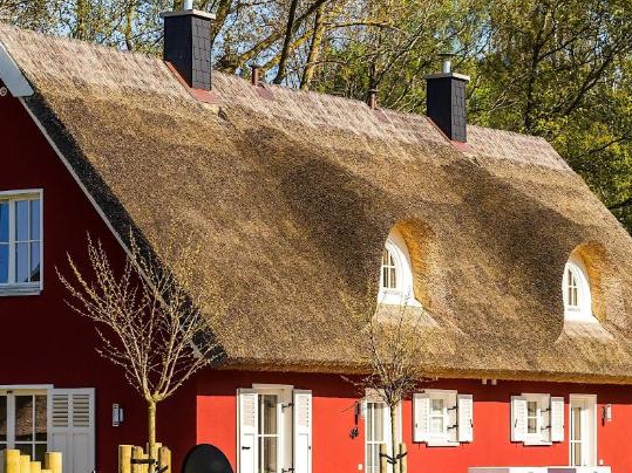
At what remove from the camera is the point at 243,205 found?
2449cm

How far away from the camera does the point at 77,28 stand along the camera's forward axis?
1460 inches

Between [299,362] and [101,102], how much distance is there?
15.2 ft

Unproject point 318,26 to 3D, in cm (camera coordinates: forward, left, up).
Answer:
(4023, -5, 469)

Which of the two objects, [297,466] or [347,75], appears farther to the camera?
[347,75]

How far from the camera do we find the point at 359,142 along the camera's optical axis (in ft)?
95.5

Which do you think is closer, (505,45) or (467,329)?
(467,329)

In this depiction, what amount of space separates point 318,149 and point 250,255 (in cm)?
451

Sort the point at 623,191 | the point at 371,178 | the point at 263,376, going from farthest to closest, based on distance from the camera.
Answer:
the point at 623,191 > the point at 371,178 > the point at 263,376

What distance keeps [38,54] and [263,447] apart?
6130mm

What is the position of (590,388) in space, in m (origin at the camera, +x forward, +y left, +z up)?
(30.25, -4.58, -2.54)

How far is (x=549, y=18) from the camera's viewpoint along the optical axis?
45.9 metres

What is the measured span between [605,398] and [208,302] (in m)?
11.2

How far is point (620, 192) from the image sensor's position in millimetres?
43870

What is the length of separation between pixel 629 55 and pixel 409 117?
1702cm

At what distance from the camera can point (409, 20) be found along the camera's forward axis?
45.5m

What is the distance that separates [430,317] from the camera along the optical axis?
85.4 feet

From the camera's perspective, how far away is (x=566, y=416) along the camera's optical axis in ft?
97.8

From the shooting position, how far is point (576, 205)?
109 ft

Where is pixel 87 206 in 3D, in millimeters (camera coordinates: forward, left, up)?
(23169, 2961, 389)

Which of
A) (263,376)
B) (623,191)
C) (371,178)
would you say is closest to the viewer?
(263,376)

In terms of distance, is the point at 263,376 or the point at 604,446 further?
the point at 604,446

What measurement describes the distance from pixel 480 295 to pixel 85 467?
7383mm
